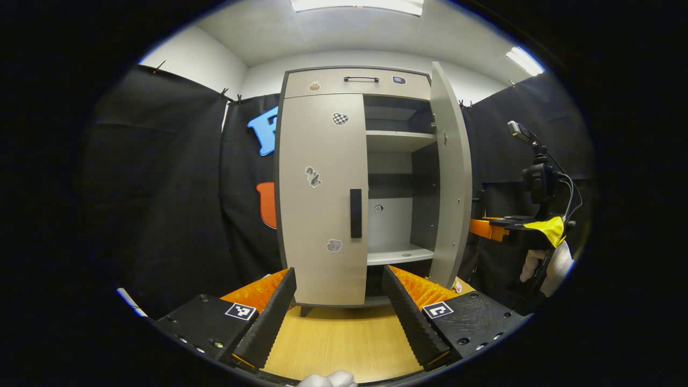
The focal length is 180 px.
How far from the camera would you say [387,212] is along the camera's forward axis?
74.1cm

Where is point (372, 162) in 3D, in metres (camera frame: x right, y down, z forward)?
(0.130, -0.163, 0.723)

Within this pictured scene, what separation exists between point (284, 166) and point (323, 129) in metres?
0.155

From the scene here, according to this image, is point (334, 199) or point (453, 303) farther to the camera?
point (334, 199)

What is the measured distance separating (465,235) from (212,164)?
1.134 meters

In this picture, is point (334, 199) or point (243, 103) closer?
point (334, 199)

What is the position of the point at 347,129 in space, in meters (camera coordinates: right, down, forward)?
(0.014, -0.204, 0.434)

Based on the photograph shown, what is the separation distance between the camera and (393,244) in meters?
0.746

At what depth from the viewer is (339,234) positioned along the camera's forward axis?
45.4 cm

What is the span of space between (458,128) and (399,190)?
18.48 inches

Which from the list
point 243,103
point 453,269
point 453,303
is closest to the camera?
point 453,303

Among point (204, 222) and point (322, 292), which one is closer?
point (322, 292)

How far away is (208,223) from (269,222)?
363 mm

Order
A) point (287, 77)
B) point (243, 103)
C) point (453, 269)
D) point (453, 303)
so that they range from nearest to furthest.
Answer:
point (453, 303), point (453, 269), point (287, 77), point (243, 103)

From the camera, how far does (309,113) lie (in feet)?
1.403

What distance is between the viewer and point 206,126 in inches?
26.03

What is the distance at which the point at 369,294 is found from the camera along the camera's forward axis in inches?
23.19

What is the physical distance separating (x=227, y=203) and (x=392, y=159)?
0.941m

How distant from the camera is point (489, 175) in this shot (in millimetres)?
814

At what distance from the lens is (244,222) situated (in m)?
0.881

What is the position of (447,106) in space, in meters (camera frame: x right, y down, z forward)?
(0.252, -0.243, 0.304)

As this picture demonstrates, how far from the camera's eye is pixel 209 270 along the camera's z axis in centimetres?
64.7

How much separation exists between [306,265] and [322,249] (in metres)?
0.083
